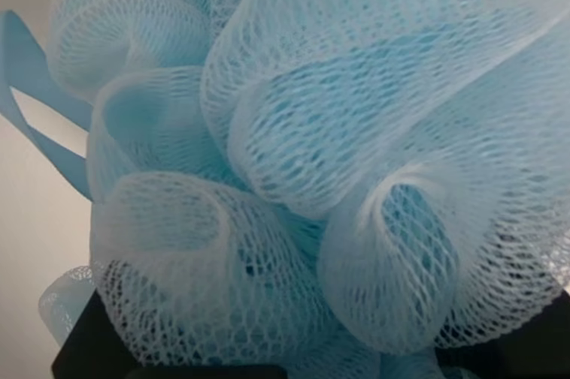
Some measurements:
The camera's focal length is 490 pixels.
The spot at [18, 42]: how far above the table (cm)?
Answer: 0.0
